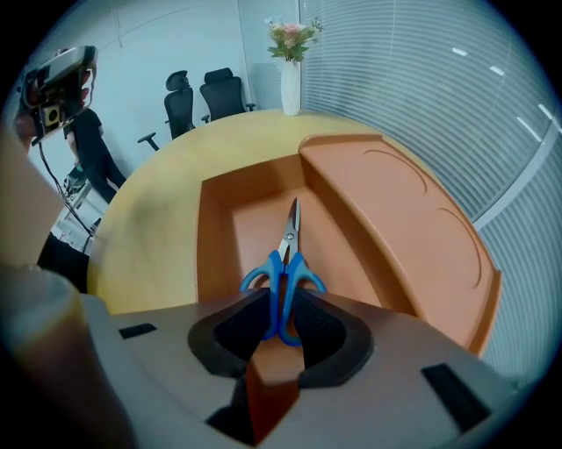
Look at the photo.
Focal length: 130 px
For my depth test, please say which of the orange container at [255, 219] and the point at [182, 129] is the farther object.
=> The point at [182, 129].
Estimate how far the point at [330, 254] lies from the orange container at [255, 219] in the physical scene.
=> Approximately 99 mm.
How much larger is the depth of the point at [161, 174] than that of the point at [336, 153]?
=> Approximately 138 mm.
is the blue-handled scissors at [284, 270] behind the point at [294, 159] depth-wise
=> No.
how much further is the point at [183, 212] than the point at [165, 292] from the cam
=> Approximately 69 mm.
